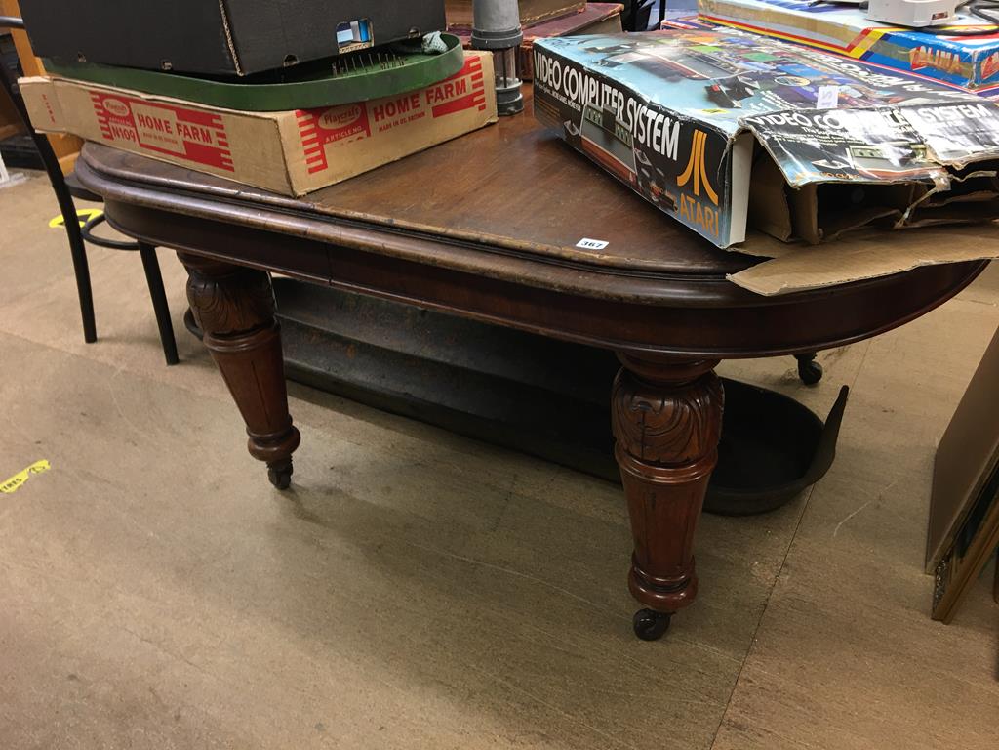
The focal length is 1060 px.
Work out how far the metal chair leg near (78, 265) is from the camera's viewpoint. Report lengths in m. About 2.77 m.
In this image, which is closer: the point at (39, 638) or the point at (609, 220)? That's the point at (609, 220).
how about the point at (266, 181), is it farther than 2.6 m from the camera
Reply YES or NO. NO.
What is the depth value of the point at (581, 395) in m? 2.30 m from the camera.
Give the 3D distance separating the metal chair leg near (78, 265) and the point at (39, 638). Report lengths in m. approx 1.16 m
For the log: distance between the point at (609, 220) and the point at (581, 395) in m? About 0.90 m, straight-line.
